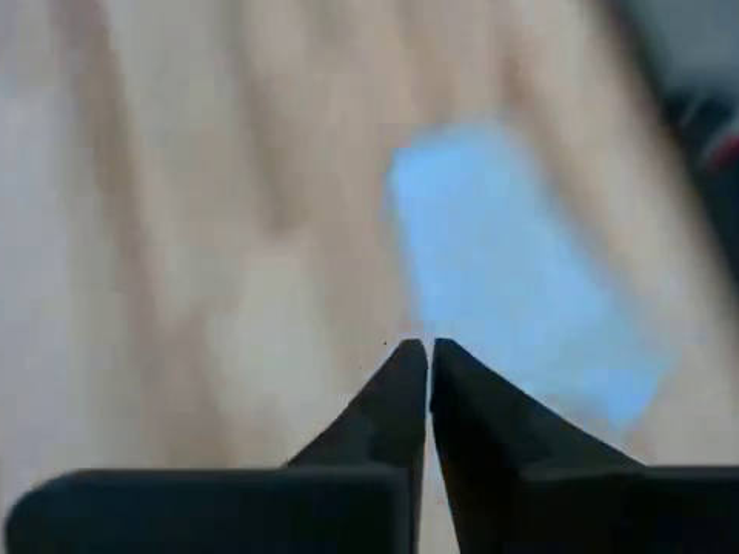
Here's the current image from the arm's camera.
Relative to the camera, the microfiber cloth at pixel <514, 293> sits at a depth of 35.3 cm.
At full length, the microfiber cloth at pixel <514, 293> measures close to 24.0 cm.
